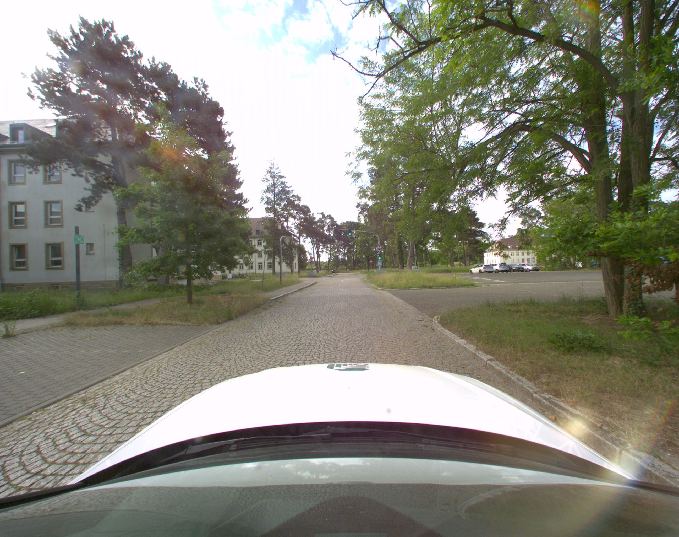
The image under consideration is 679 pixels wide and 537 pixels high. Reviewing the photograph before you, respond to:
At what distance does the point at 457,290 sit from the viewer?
14.8m

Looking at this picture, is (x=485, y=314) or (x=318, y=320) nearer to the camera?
(x=485, y=314)

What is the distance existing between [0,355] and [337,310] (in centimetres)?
785

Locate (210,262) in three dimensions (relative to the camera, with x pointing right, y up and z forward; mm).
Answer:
(-5116, 181, 9698)

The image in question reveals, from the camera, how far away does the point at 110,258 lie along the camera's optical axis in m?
20.8

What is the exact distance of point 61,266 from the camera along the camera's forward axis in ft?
73.8

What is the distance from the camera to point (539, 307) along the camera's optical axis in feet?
23.1

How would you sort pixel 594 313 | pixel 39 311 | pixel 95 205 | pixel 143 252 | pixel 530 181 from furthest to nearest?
1. pixel 143 252
2. pixel 95 205
3. pixel 39 311
4. pixel 594 313
5. pixel 530 181

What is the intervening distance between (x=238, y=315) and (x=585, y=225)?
9.27 metres

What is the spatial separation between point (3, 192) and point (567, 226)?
36.1 m

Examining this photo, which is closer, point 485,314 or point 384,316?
point 485,314

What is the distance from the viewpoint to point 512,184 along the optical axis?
378cm

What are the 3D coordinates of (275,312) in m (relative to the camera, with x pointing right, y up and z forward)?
(-2.53, -1.66, 9.45)

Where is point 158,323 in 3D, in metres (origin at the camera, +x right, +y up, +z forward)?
(-5.83, -1.76, 7.96)

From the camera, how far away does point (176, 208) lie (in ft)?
30.9

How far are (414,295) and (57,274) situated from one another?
28.3 m

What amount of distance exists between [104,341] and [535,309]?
11099 mm

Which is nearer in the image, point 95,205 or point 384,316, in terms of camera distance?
point 384,316

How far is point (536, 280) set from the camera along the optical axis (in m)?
19.8

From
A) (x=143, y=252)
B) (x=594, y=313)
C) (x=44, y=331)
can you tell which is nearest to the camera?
(x=594, y=313)

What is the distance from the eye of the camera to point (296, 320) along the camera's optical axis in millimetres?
7585

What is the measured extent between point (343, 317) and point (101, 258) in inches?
942

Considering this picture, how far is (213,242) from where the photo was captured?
10.7 metres
